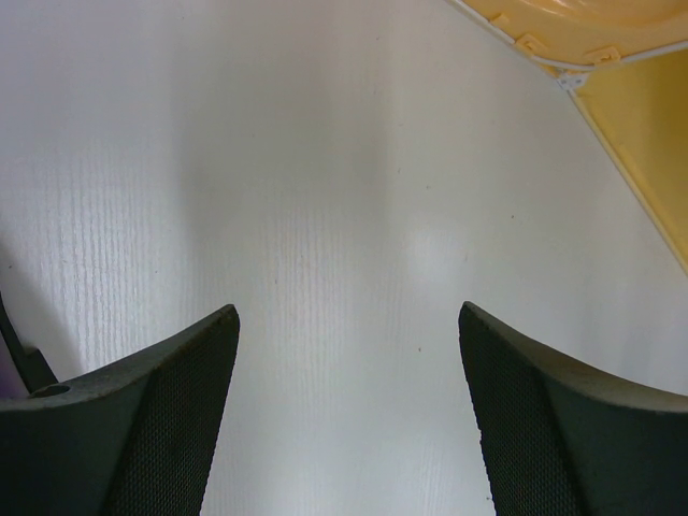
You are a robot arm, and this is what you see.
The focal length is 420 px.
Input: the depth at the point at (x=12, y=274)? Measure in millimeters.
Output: 244 millimeters
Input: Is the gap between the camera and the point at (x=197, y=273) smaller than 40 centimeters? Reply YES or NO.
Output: YES
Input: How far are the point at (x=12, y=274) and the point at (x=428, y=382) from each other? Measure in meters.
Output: 0.314 meters
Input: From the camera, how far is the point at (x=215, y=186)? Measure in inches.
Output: 10.9 inches
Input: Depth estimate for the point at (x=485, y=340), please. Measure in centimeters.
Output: 11.8 centimeters
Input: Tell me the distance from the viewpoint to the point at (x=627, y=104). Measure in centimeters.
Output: 39.8 centimeters
